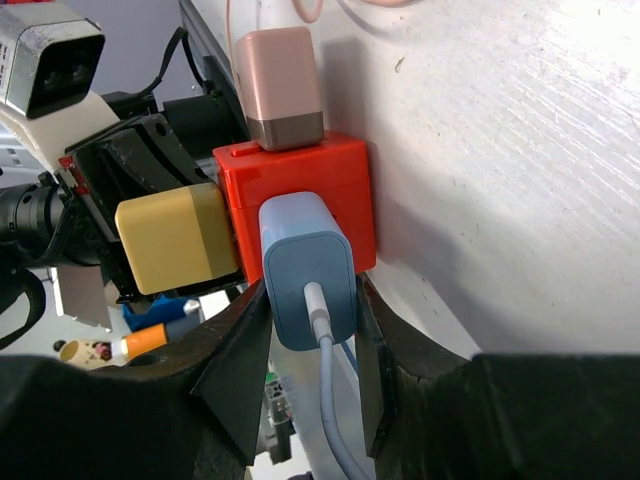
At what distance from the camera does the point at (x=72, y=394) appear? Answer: 3.8 cm
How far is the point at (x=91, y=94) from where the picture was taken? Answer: 21.6 cm
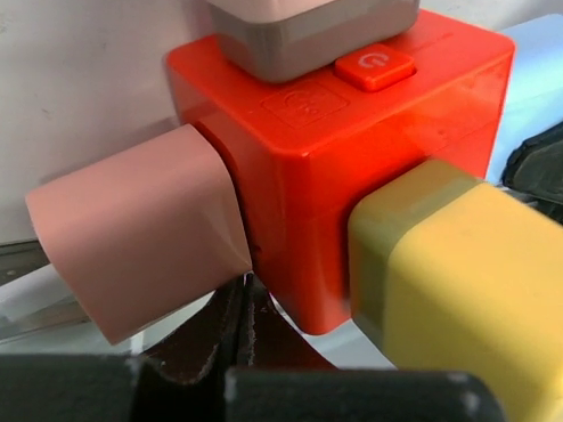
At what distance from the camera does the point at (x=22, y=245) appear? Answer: 11.7 cm
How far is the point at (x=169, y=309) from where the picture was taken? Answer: 10.9 cm
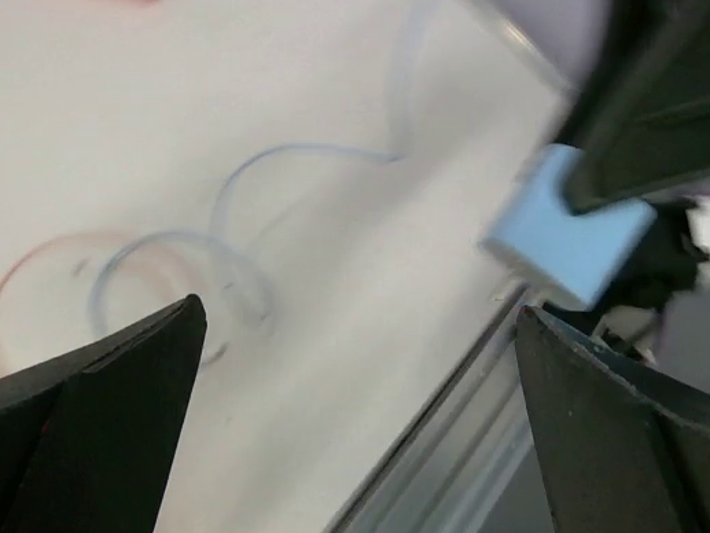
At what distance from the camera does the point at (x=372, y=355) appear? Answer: 47.3 cm
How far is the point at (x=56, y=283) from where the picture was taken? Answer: 41.3 cm
